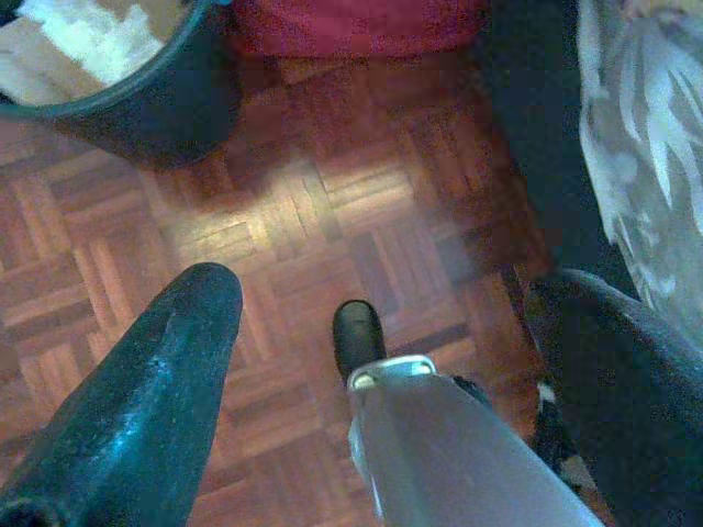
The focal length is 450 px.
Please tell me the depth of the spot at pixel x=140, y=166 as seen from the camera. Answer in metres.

0.619 m

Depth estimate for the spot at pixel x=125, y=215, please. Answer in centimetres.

63.9 cm

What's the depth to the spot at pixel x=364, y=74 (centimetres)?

64.5 cm

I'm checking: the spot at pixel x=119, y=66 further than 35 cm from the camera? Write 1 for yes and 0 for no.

1

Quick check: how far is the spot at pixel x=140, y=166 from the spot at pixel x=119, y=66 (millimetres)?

154 mm

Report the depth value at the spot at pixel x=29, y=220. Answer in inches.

25.1 in

